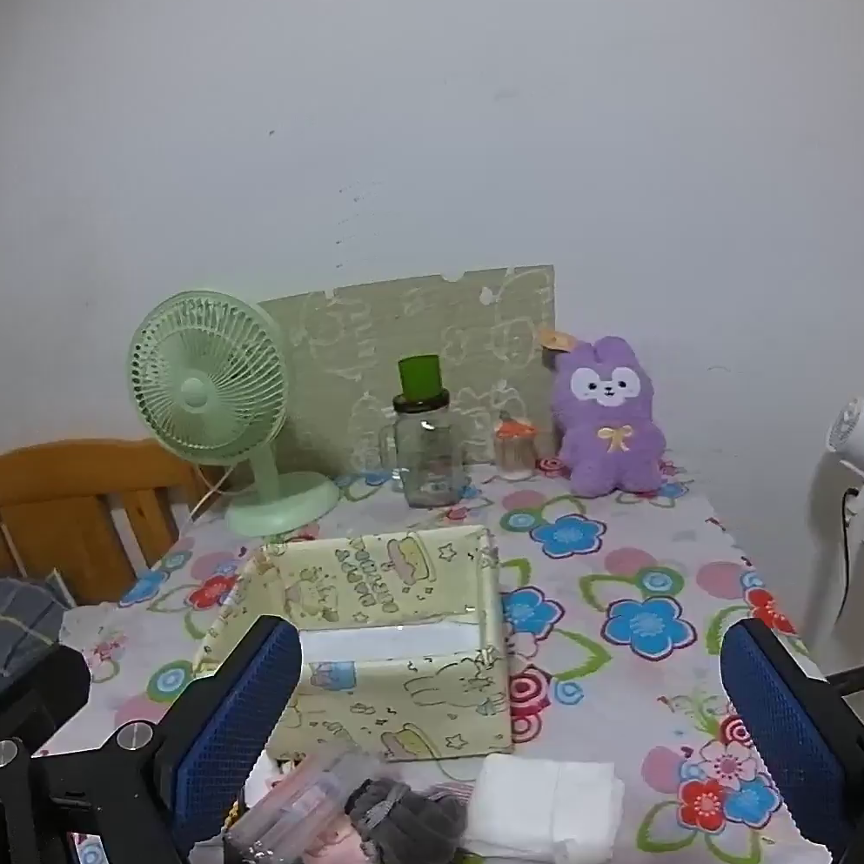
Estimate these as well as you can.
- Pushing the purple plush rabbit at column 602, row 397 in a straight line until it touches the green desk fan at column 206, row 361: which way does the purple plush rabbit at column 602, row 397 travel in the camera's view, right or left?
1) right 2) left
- 2
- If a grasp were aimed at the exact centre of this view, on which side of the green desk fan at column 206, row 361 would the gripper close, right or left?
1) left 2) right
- 2
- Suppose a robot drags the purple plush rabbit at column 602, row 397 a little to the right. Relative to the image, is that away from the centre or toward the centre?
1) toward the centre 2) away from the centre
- 2
